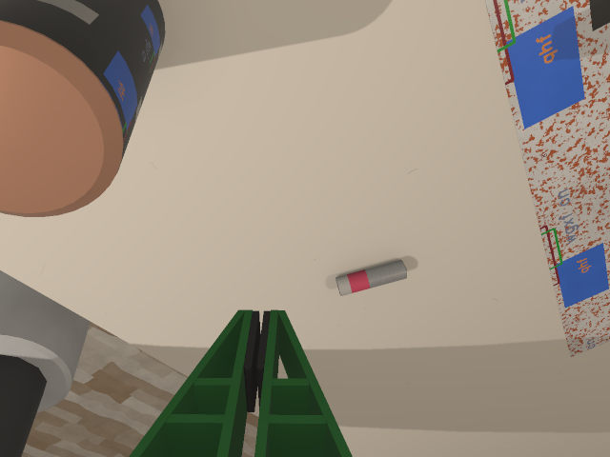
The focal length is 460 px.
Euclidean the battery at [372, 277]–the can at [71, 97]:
25.2cm
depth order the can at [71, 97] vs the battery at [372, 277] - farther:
the battery
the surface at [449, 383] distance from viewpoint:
44.5cm
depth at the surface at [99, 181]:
12.6cm
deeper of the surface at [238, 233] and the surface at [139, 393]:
the surface at [139, 393]
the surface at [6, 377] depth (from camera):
29.8cm
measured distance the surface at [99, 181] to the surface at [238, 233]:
18.1cm
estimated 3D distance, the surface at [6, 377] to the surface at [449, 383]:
36.6cm
